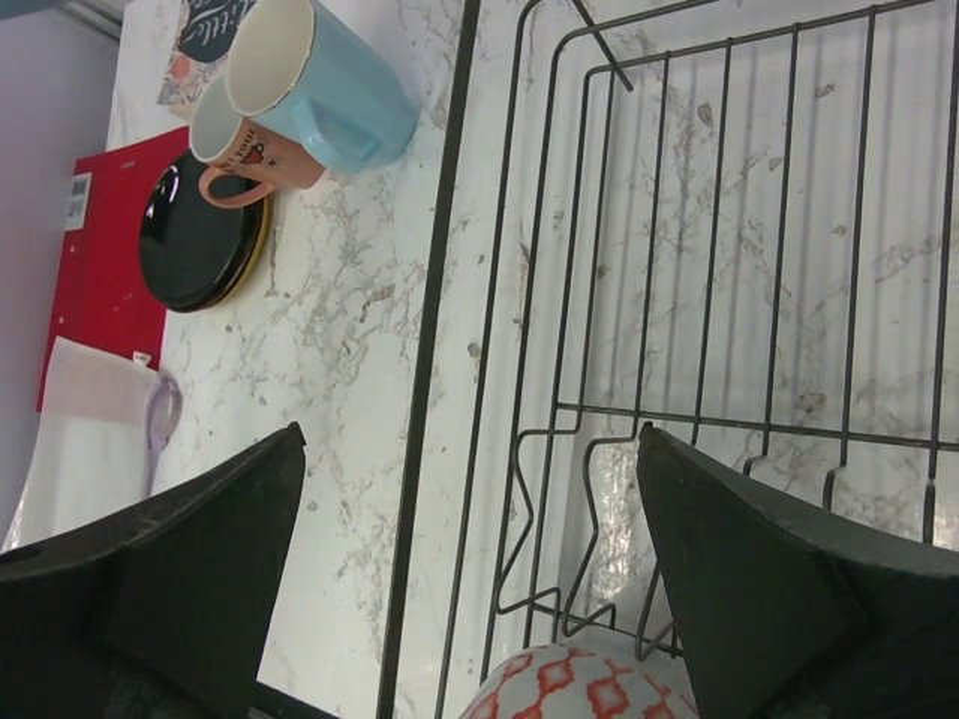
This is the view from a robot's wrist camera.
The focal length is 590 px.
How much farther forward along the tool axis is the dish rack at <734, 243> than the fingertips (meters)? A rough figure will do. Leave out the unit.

0.16

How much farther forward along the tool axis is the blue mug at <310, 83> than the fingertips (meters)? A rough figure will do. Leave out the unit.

0.26

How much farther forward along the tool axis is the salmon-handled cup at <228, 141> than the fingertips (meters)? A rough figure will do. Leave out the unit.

0.32

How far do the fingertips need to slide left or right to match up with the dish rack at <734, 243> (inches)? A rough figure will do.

5 right

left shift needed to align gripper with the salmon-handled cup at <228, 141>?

yep

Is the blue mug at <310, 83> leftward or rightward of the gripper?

left

